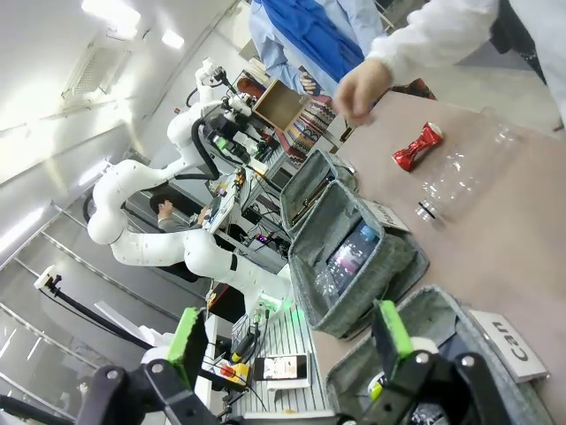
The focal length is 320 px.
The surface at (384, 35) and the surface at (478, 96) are 125 centimetres apart.
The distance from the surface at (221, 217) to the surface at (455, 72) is 222 centimetres.
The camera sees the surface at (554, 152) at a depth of 36 centimetres.
